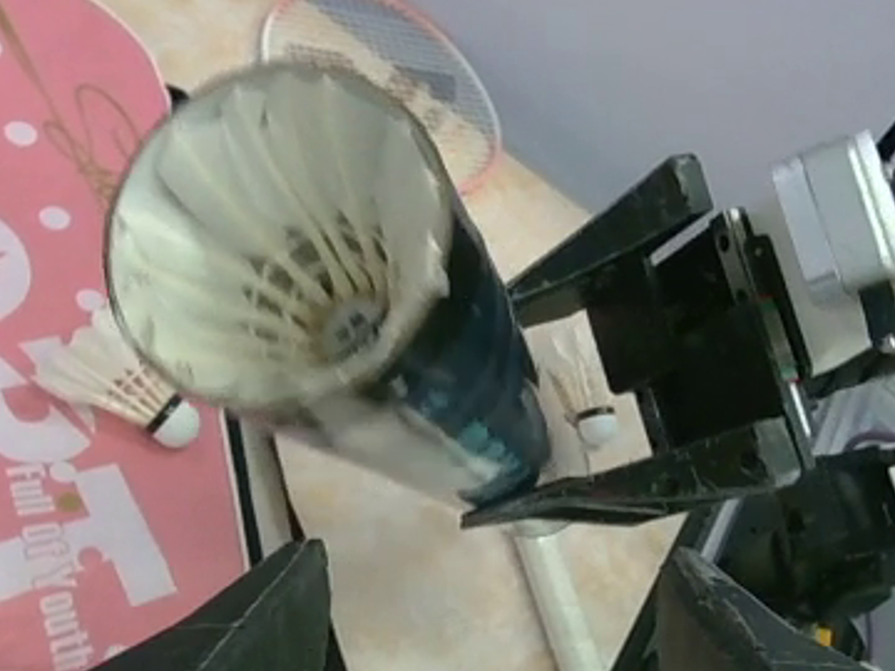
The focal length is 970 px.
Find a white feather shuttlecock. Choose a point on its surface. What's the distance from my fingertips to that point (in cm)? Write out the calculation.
Where the fingertips would meet: pixel (486, 574), depth ≈ 14.9 cm
White feather shuttlecock: pixel (282, 209), depth ≈ 18.9 cm
Forward = object depth - fingertip depth = 18.9 - 14.9 = 4.0 cm
Right of the fingertips ≈ -4.0 cm
Down from the fingertips ≈ -6.6 cm
Total distance = sqrt(forward^2 + right^2 + down^2) = sqrt(4.0^2 + (-4.0)^2 + (-6.6)^2) = 8.7 cm
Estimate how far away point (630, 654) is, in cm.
61.6
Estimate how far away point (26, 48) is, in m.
0.635
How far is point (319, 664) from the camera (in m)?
0.145
